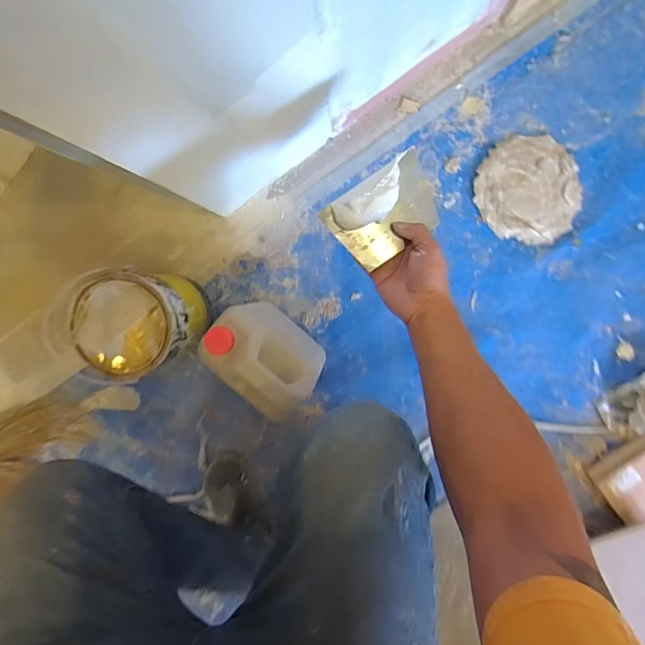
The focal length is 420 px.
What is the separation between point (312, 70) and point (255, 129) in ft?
0.345

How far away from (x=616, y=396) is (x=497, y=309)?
0.915 feet

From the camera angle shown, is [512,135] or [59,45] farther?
[512,135]

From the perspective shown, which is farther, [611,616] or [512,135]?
[512,135]

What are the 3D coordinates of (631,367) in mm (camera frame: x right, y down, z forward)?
(571, 84, 779)

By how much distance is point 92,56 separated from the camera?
1.182 feet

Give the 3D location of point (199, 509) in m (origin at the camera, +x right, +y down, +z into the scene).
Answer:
(-0.245, 0.373, 0.838)

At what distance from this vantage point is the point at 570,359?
0.787 meters

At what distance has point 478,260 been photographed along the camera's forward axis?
0.787 m

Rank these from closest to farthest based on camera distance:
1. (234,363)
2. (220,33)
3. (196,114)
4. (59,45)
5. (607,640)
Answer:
(607,640)
(59,45)
(220,33)
(196,114)
(234,363)

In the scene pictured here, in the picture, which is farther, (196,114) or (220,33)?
(196,114)

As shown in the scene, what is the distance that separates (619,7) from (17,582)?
119.7 cm

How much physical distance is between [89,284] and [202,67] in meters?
0.369

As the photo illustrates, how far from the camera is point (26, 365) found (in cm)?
86.1

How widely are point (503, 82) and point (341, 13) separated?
1.463ft

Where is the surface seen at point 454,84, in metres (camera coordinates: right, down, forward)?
(0.240, -0.434, 0.768)

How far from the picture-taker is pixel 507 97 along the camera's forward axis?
0.767 m

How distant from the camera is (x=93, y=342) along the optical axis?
0.650 m

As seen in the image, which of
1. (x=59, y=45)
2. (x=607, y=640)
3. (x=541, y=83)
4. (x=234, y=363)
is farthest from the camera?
(x=541, y=83)

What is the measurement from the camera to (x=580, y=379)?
0.789 meters

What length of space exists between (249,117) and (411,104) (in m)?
0.380

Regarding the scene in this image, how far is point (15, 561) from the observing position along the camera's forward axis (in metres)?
0.423

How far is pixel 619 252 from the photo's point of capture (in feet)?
2.540
